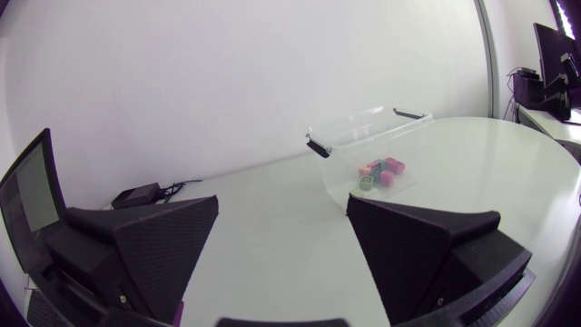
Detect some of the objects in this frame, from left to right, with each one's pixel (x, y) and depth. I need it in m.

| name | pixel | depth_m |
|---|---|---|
| green block | [366, 183] | 0.426 |
| pink block | [386, 178] | 0.425 |
| pink block | [394, 165] | 0.407 |
| clear plastic bin | [409, 123] | 0.364 |

